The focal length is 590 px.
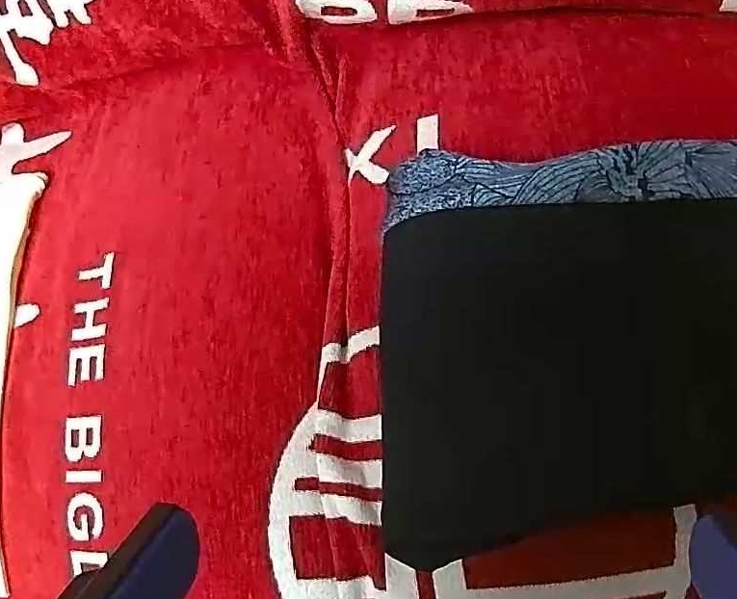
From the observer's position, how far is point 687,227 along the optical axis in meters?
0.296

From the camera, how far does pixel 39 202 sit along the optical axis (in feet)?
1.624

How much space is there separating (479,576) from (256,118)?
390mm

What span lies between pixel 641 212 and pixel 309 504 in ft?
0.877

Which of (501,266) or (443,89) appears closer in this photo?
(501,266)

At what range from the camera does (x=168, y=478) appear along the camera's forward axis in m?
0.384

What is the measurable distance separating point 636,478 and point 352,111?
35.7cm

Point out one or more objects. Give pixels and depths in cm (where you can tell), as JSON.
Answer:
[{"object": "blue patterned band", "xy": [611, 172]}, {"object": "sofa seat", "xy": [206, 298], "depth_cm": 43.0}, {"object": "folded pants", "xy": [630, 365], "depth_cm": 28.8}]

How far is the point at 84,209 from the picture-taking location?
0.480 metres

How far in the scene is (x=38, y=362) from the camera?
17.08 inches

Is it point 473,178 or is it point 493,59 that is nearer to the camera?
point 473,178

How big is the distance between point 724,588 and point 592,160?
0.263 m

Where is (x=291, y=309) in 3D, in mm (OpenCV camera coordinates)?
(-55, 7, 422)

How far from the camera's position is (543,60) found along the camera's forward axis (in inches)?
17.42

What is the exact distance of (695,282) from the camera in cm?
29.0

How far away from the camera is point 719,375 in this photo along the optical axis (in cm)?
27.8

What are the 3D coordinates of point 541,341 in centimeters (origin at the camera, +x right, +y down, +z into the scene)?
(8.8, 2.1, 29.6)

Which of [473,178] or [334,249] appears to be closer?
[473,178]
